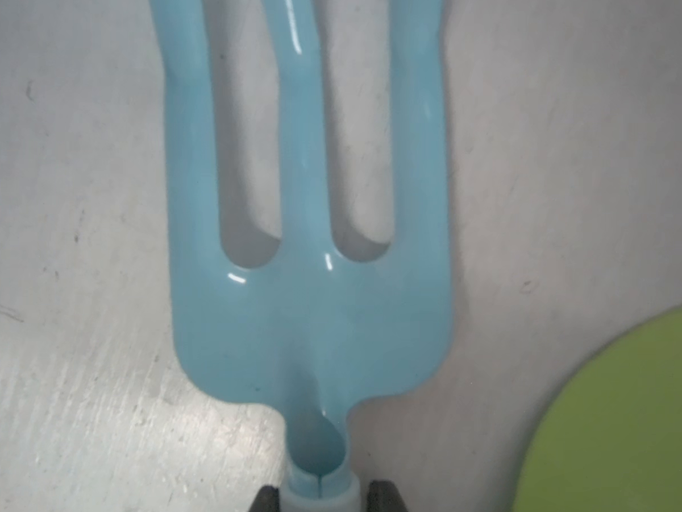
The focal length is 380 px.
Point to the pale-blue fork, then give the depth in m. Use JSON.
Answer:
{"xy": [310, 219], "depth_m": 0.092}

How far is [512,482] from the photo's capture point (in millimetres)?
95

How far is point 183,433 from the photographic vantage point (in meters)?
0.098

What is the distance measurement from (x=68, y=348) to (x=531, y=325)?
0.122 metres

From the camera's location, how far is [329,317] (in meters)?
0.093

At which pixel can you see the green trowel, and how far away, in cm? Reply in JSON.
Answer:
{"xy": [673, 455], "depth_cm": 9.3}

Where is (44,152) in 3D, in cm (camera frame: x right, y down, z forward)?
(-8.2, -2.7, 9.8)

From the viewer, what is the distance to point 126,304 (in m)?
0.097

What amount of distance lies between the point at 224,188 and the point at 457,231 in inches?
2.27

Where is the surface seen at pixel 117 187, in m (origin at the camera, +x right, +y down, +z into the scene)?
(-0.060, -0.017, 0.097)

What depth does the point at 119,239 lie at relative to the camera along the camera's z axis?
0.319 ft

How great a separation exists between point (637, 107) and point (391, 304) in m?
0.067

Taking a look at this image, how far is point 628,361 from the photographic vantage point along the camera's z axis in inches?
3.66

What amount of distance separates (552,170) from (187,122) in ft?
0.284

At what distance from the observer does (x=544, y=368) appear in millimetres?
95

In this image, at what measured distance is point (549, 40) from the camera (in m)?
0.094
